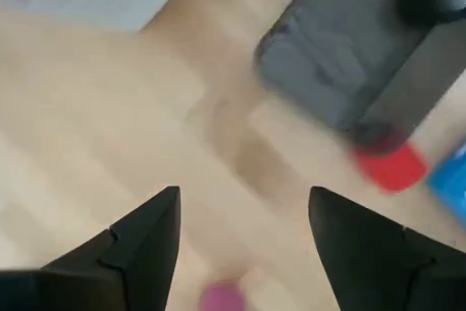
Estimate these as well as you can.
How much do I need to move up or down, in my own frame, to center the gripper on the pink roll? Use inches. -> 8.3 inches down
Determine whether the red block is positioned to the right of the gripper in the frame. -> yes
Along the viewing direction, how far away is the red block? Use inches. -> 12.0 inches
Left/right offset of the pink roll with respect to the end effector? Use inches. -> 0.3 inches to the left
